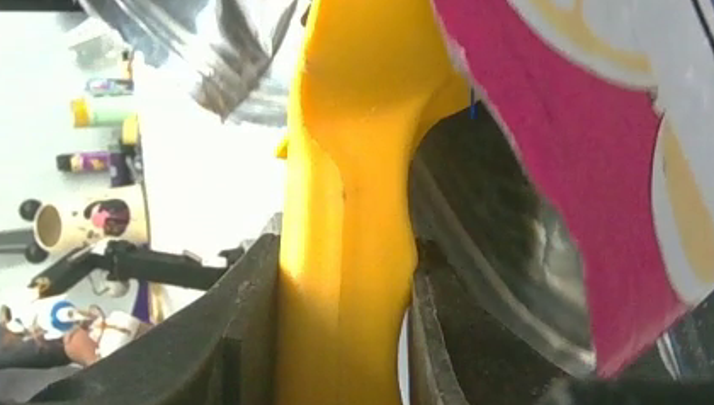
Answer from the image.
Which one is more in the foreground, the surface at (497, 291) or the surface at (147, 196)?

surface at (497, 291)

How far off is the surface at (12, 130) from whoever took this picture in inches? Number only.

102.0

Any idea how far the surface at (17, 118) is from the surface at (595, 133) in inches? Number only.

109.8

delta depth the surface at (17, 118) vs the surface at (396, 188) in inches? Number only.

97.6

